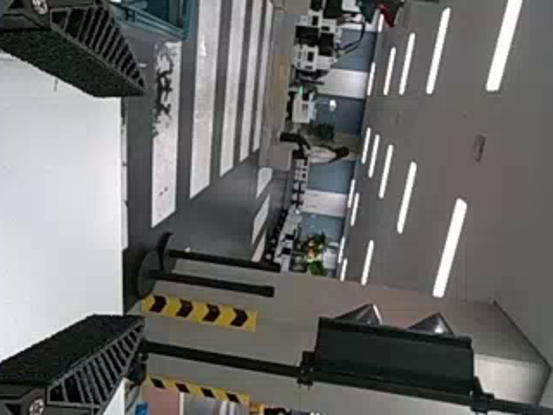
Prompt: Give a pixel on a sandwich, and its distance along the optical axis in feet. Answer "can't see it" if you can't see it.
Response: can't see it

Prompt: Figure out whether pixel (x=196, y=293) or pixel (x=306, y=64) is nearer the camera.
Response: pixel (x=196, y=293)

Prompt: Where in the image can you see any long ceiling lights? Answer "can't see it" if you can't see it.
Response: (x=448, y=249)

